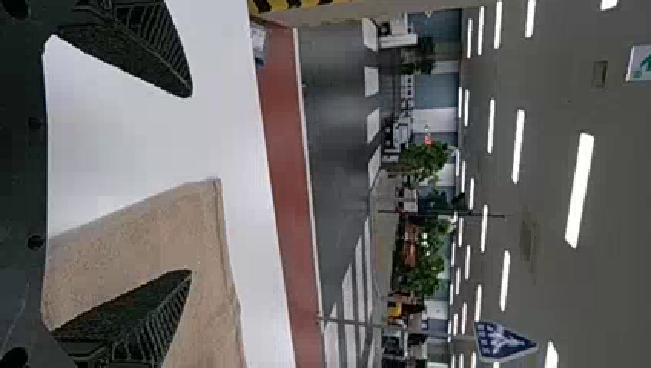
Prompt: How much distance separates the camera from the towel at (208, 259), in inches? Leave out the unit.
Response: 13.7

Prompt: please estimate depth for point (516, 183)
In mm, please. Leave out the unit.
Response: 5780

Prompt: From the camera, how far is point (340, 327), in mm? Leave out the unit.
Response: 4479

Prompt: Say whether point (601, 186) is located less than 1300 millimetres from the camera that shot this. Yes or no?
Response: No

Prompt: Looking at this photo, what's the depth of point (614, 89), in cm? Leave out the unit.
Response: 293.5

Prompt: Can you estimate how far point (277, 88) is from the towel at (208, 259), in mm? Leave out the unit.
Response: 2298

